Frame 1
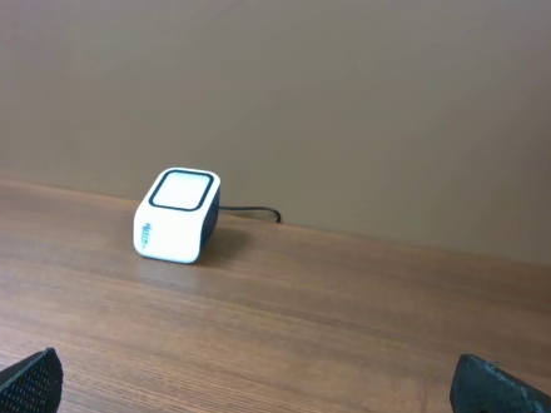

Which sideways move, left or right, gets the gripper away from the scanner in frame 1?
Right.
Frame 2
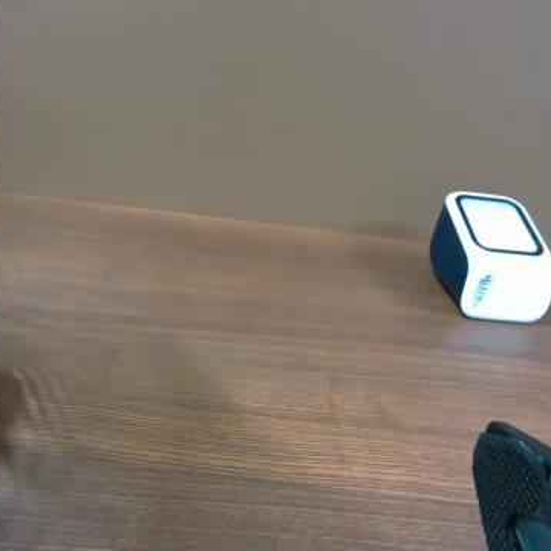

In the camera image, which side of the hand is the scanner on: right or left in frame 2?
Right.
